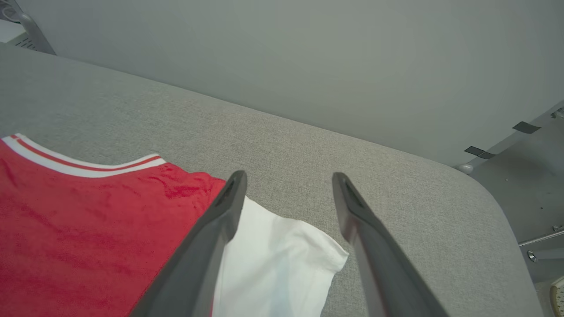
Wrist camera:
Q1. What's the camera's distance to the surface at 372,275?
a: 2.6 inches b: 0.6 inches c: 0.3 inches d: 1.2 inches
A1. a

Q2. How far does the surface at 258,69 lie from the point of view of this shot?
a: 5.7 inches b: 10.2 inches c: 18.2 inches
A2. c

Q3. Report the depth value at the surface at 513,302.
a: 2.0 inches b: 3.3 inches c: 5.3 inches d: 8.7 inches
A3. d

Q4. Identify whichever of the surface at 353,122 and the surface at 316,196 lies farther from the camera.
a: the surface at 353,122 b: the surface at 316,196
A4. a

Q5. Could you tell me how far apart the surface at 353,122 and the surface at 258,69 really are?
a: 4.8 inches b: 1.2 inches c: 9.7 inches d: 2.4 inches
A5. c

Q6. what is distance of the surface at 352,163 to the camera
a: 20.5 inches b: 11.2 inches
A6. b

